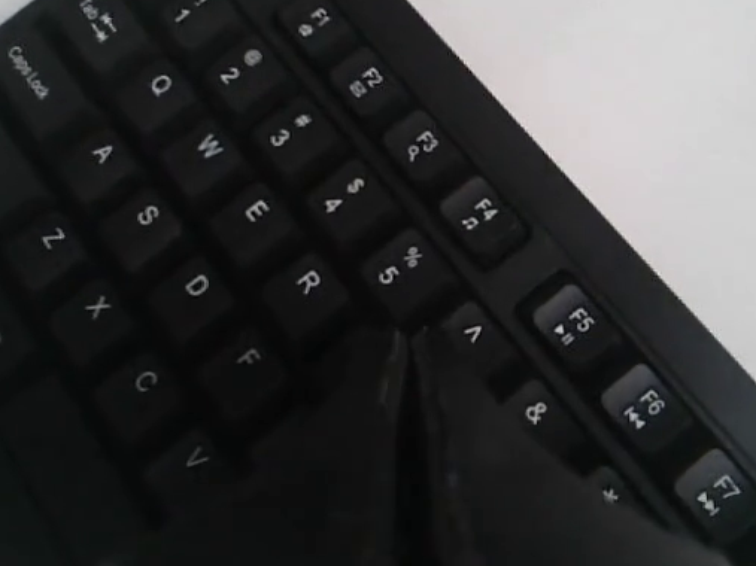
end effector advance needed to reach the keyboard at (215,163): 5 cm
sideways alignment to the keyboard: left: 4 cm
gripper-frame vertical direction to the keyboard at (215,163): up
